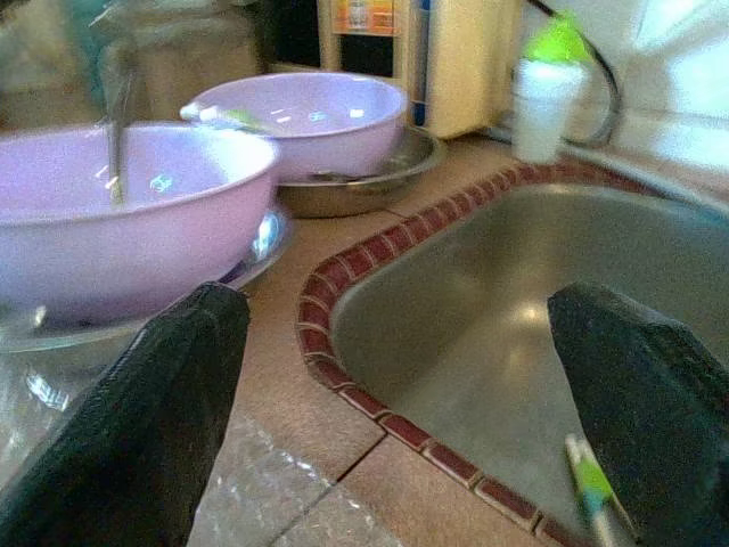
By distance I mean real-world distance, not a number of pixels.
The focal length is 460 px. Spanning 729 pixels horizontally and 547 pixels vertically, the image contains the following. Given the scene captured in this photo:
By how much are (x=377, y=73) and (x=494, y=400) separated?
295 mm

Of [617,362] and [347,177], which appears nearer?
[617,362]

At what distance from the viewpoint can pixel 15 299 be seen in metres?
0.154

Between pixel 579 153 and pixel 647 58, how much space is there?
10.2 cm

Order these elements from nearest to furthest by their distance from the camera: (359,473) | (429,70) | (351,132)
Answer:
(359,473) → (351,132) → (429,70)

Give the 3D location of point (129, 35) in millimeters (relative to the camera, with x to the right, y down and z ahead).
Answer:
(-195, -191, 379)

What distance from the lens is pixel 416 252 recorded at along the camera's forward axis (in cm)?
30.1

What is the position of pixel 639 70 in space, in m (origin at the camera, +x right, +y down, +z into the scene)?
(0.249, -0.178, 0.413)

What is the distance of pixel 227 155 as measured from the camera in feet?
0.795

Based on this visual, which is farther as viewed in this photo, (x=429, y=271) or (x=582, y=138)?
(x=582, y=138)

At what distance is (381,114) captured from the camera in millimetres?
327

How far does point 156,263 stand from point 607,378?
14.8 centimetres

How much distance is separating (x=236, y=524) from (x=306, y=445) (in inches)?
1.27

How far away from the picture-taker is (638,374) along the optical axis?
0.235ft

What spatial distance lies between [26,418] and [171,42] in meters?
0.321

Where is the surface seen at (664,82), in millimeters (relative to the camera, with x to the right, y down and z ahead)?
(267, -163, 405)

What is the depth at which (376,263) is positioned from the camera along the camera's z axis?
10.78 inches

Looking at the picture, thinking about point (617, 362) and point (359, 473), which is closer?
point (617, 362)

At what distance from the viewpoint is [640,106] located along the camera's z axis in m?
0.422

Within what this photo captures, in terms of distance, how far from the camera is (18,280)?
0.482ft

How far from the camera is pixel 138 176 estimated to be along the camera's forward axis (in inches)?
9.76

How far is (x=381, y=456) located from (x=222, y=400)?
82mm

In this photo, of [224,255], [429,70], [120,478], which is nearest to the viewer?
[120,478]
